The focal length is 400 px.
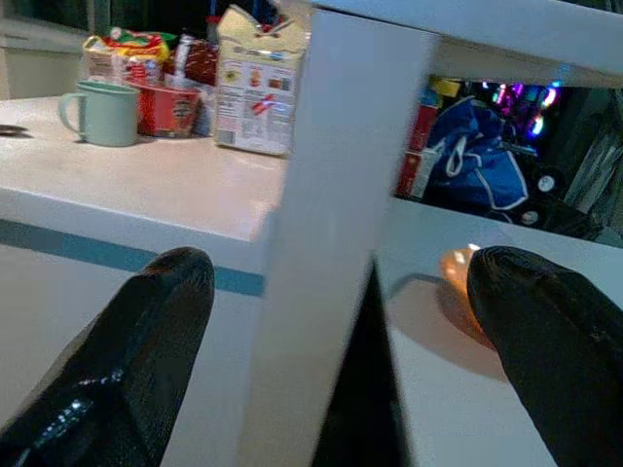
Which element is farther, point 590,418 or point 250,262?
point 250,262

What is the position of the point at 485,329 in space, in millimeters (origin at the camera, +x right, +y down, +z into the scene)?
(43, 25, 98)

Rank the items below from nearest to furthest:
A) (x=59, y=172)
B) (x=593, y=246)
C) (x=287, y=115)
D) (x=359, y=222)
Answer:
(x=359, y=222) → (x=59, y=172) → (x=287, y=115) → (x=593, y=246)

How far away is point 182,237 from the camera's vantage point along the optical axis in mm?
382

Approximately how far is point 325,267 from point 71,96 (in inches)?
18.14

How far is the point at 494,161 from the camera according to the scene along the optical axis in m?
0.974

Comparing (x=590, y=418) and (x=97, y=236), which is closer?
(x=590, y=418)

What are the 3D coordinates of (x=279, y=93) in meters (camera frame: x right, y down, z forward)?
(-0.053, -0.226, 0.660)

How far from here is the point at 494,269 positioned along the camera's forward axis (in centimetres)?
9.2

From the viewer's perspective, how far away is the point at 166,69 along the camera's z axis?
765mm

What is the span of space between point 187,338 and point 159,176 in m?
0.455

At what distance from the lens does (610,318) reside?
0.215 feet

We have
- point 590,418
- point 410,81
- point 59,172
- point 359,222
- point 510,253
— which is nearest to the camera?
point 590,418

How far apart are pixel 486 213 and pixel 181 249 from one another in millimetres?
1016

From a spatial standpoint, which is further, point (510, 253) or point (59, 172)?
point (59, 172)

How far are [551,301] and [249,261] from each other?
330 mm

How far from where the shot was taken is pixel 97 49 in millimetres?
760

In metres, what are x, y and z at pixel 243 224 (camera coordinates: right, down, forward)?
(-0.069, -0.004, 0.404)

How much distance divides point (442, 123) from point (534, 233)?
0.337 meters

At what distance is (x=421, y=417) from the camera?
0.330m

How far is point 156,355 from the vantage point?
0.221 ft

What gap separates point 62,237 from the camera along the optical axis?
39.8cm

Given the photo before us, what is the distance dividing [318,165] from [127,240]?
0.205 m
